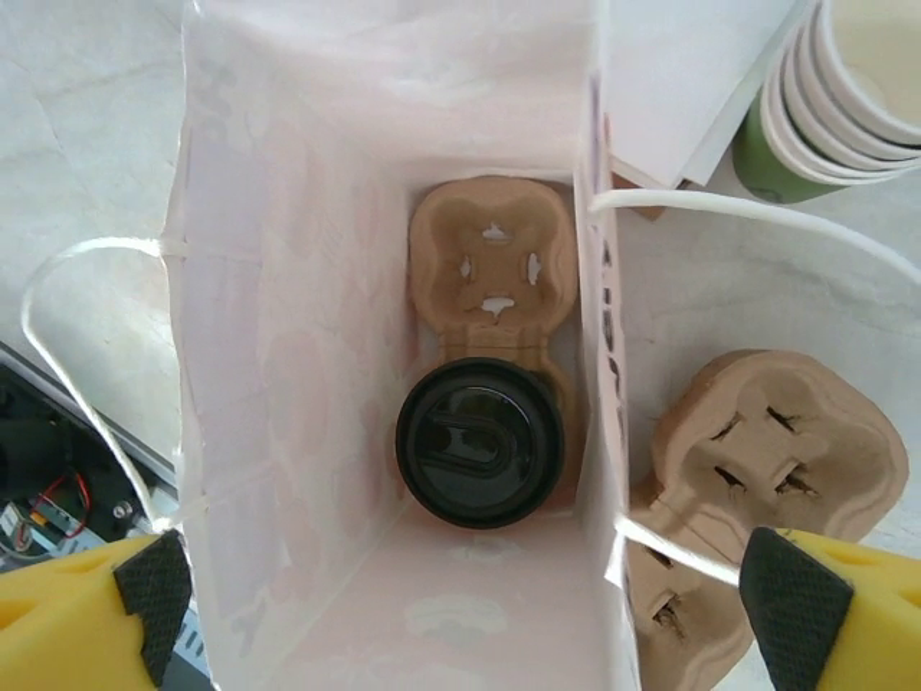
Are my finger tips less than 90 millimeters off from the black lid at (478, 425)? nope
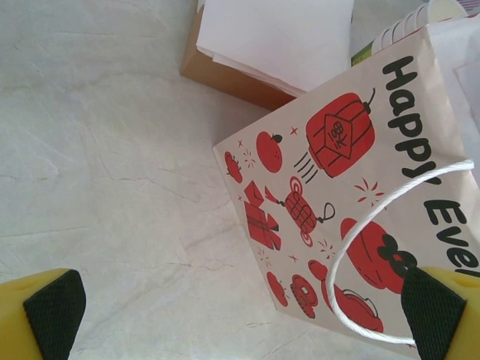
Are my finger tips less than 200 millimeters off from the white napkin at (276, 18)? nope
